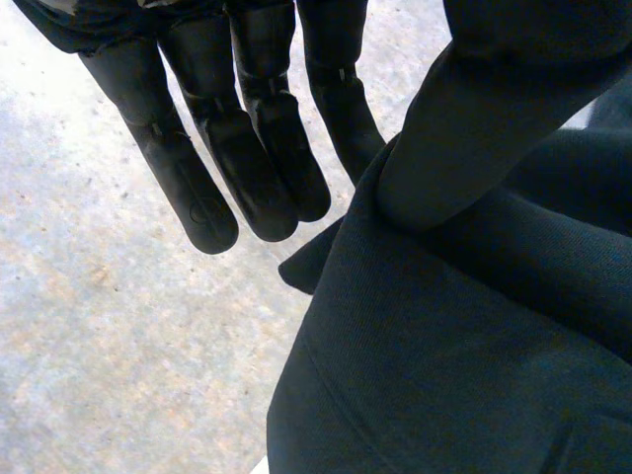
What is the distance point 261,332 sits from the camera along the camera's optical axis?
0.69m

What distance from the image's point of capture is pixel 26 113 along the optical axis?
633 mm

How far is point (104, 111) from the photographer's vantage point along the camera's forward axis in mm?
669

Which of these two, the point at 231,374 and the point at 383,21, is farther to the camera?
the point at 383,21

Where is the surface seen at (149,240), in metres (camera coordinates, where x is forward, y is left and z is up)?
(0.658, 0.285, 0.000)

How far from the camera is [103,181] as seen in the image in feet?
2.14

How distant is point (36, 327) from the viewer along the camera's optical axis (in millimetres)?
594

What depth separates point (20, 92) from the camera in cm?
63.6

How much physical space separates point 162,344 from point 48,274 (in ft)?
0.69

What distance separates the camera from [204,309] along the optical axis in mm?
666

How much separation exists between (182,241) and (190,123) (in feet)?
0.72

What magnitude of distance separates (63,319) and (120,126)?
1.100 ft

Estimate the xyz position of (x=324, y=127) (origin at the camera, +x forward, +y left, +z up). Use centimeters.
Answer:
(77.9, -1.5, 22.6)

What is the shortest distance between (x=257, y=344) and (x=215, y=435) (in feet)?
0.53

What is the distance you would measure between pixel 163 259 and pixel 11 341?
0.25 meters

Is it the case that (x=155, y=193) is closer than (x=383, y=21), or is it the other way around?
(x=155, y=193)

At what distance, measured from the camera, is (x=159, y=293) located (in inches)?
25.59

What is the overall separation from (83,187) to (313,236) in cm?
40.3

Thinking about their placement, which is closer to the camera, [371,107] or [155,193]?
[155,193]

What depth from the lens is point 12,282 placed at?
1.948ft

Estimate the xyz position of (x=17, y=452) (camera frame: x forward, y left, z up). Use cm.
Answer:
(56.5, 44.0, -31.2)
